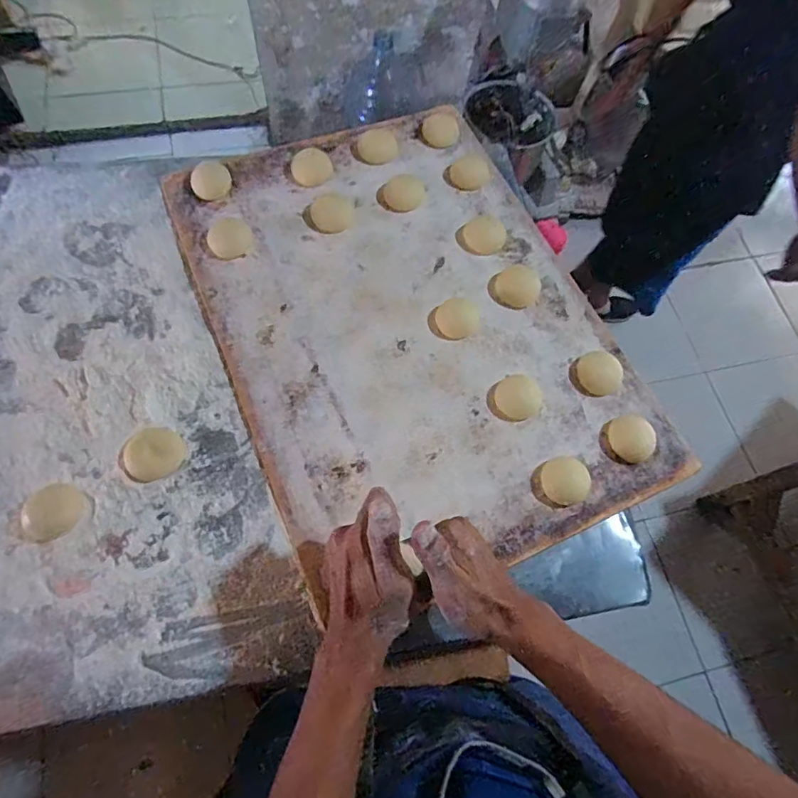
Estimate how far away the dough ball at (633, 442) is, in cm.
53.1
